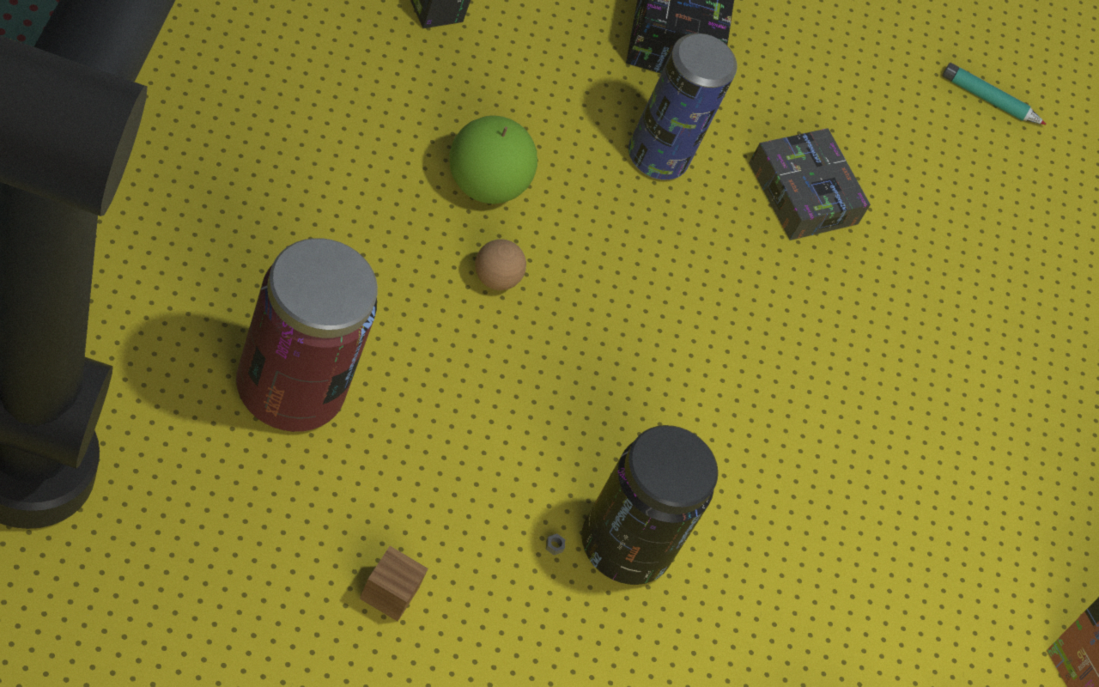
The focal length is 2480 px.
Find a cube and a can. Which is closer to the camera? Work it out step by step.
Cube: pixel (393, 583), depth ≈ 174.4 cm
Can: pixel (682, 106), depth ≈ 195.5 cm
Compare the depths: 174.4 < 195.5
Closer: cube
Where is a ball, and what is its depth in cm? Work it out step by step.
Pixel: (500, 264)
Edges: (475, 264), (525, 264)
Apparent span = 525 − 475 = 50 px
Physical span ≈ 3.9 cm
Distance from the camera = focal length × physical span ÷ apparent span = 2480 × 3.9 ÷ 50 = 193.4 cm
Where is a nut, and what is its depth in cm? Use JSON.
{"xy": [555, 539], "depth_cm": 183.0}
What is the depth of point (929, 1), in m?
2.23
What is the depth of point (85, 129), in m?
1.26
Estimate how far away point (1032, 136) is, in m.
2.17
